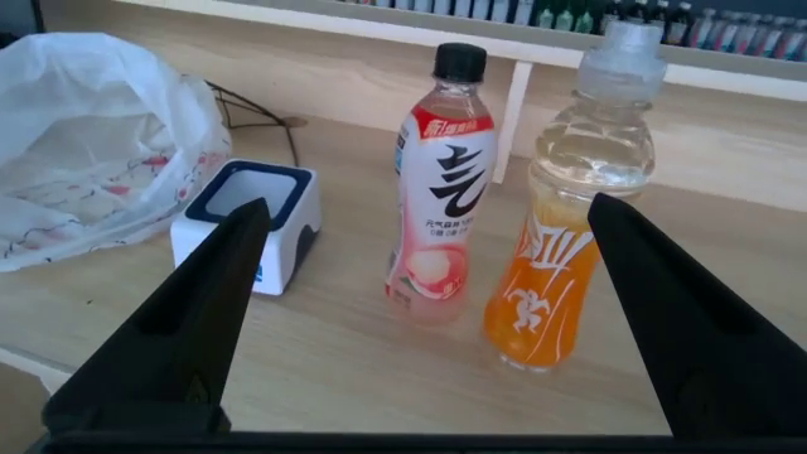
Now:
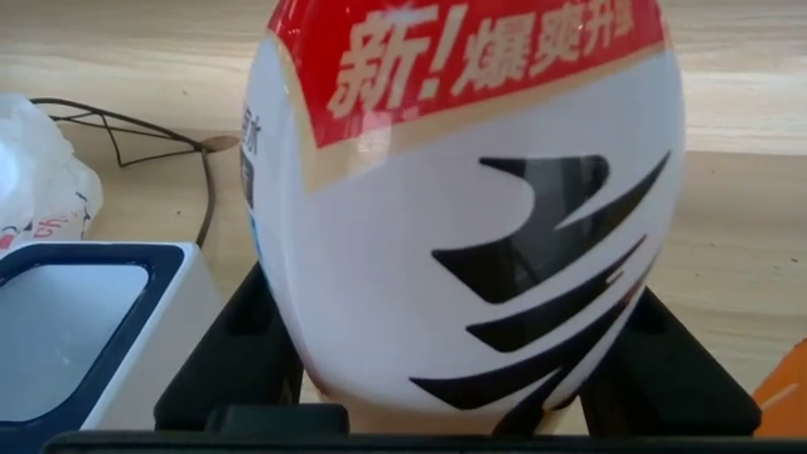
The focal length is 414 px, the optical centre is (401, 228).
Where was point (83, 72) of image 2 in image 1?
[207, 59]
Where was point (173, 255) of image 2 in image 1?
[306, 174]
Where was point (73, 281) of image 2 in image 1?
[262, 178]
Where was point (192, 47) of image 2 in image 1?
[288, 54]
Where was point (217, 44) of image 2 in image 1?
[306, 56]
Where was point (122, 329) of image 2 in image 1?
[290, 198]
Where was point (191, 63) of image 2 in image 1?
[284, 65]
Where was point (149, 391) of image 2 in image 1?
[298, 225]
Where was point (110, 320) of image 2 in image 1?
[283, 195]
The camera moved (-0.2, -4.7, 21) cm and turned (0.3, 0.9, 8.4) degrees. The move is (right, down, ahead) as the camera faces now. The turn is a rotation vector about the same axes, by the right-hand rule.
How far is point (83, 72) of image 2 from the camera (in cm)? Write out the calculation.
In image 1: (207, 59)
Lens distortion: small
Without the rotation = (207, 59) rotated by (-0.3, -0.9, -8.4) degrees = (177, 91)
Shift in x = 177 - 83 = 94 px
Pixels from centre = 177 - 401 = -224 px
Depth = (focal length * move right - pixels from centre * move ahead) / shift = (414 * (-0.2) - (-224) * 21) / 94 = (-82.8 - (-4704)) / 94 = 4621.2 / 94 = 49.2 cm
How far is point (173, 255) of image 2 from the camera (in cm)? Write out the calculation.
In image 1: (306, 174)
Lens distortion: small
Without the rotation = (306, 174) rotated by (-0.3, -0.9, -8.4) degrees = (292, 191)
Shift in x = 292 - 173 = 119 px
Pixels from centre = 292 - 401 = -109 px
Depth = (focal length * move right - pixels from centre * move ahead) / shift = (414 * (-0.2) - (-109) * 21) / 119 = (-82.8 - (-2289)) / 119 = 2206.2 / 119 = 18.5 cm
